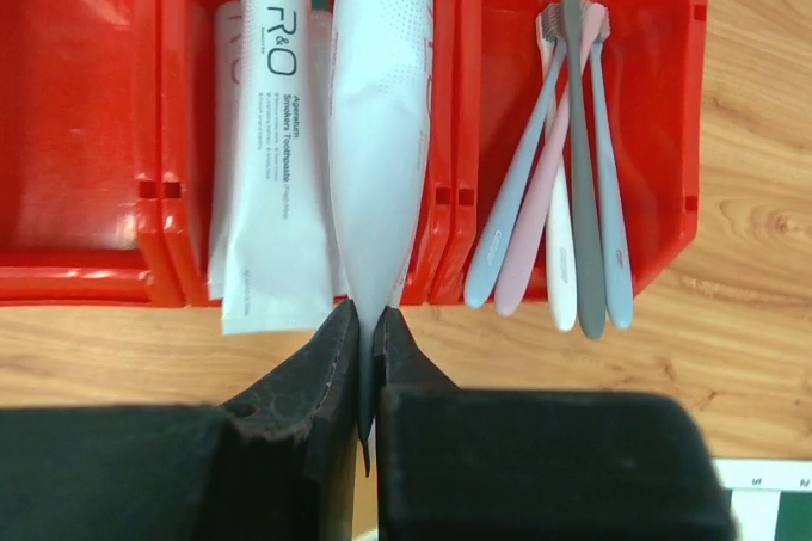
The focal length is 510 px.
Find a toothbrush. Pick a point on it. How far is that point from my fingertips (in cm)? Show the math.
Where the fingertips would meet: pixel (369, 313), depth ≈ 14.9 cm
Toothbrush: pixel (611, 209), depth ≈ 27.1 cm
Ahead = object depth - fingertip depth = 27.1 - 14.9 = 12.2 cm
Right of the fingertips ≈ 12.4 cm
Down from the fingertips ≈ -4.0 cm
Total distance = √(ahead² + right² + down²) = √(12.2² + 12.4² + (-4.0)²) = 17.8 cm
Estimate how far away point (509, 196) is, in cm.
26.3
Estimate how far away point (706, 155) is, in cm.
32.8
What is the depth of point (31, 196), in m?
0.26
